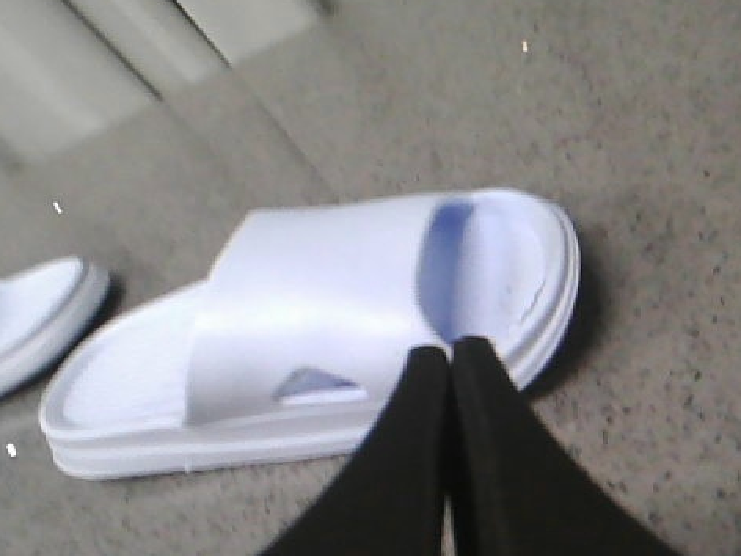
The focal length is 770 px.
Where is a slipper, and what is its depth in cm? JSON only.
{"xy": [269, 362], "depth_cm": 24.6}
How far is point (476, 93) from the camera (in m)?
0.40
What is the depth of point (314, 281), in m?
0.26
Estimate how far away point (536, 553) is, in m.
0.06
